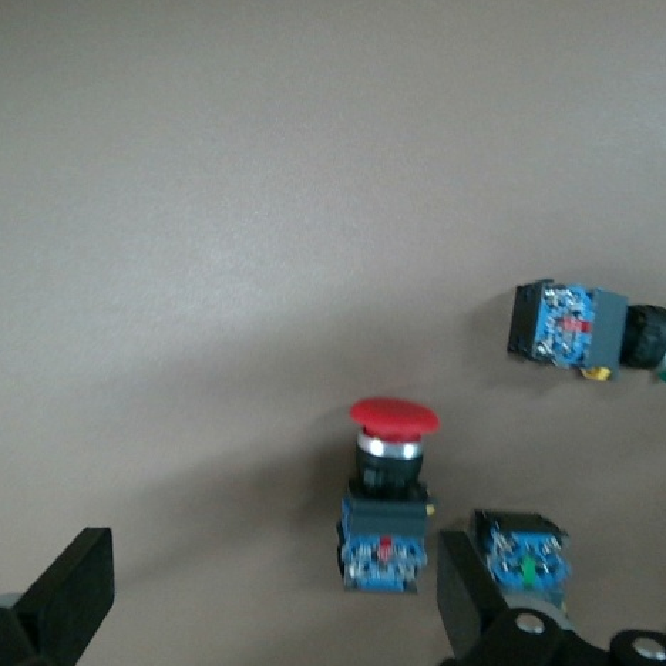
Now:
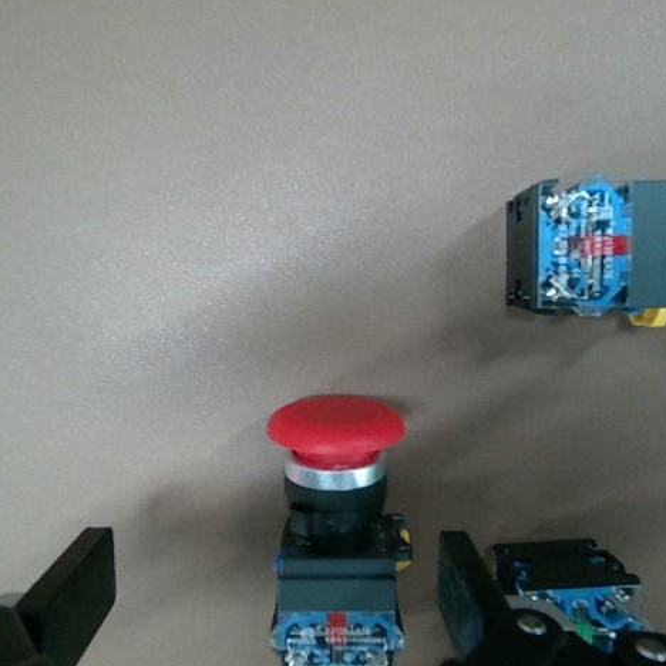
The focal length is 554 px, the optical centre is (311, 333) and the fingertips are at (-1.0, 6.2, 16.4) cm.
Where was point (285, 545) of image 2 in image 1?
[353, 491]
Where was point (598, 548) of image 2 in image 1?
[543, 519]
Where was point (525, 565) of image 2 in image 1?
[497, 521]
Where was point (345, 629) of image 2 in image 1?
[390, 548]
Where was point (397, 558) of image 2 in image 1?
[427, 505]
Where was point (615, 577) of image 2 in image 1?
[553, 533]
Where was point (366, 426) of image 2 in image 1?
[415, 418]
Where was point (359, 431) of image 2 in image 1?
[411, 421]
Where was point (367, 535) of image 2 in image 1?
[407, 491]
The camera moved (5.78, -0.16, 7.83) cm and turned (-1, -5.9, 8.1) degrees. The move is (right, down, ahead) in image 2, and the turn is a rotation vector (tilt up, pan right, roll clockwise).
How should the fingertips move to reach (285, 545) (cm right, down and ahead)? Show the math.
Same point in image 1: (353, 491)
Lens distortion: small
With the camera's turn undone = (353, 491) rotated by (1, 5.9, -8.1) degrees = (432, 471)
Parallax in x = 432 - 285 = 147 px
Pixels from centre = 432 - 311 = 121 px
Depth = (focal length * move right - pixels from centre * move ahead) / parallax = (554 * 5.78 - 121 * 7.83) / 147 = (3202.12 - 947.43) / 147 = 2254.69 / 147 = 15.3 cm
Right of the camera = (x - centre x) * depth / focal length = (285 - 311) * 15.3 / 554 = -0.7 cm
Down from the camera = (y - centre y) * depth / focal length = (545 - 333) * 15.3 / 554 = 5.9 cm
Offset = (right, down, depth) - fingertips = (-0.7, 5.9, 15.3) - (-1.0, 6.2, 16.4) = (0.3, -0.3, -1.1) cm
Is that point where the fingertips would close? yes
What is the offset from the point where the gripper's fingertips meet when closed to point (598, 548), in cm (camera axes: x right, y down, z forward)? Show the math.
Same point in image 1: (543, 519)
Lens distortion: small
With the camera's turn undone = (543, 519) rotated by (1, 5.9, -8.1) degrees = (637, 478)
Parallax in y = 478 - 548 = -70 px
Pixels from centre = 478 - 333 = 145 px
Depth = (focal length * move down - pixels from centre * move ahead) / parallax = (554 * (-0.16) - 145 * 7.83) / (-70) = (-88.64 - 1135.35) / (-70) = -1223.99 / (-70) = 17.5 cm
Right of the camera = (x - centre x) * depth / focal length = (598 - 311) * 17.5 / 554 = 9.1 cm
Down from the camera = (y - centre y) * depth / focal length = (548 - 333) * 17.5 / 554 = 6.8 cm
Offset = (right, down, depth) - fingertips = (9.1, 6.8, 17.5) - (-1.0, 6.2, 16.4) = (10.1, 0.6, 1.1) cm
Is that point where the fingertips would close? no
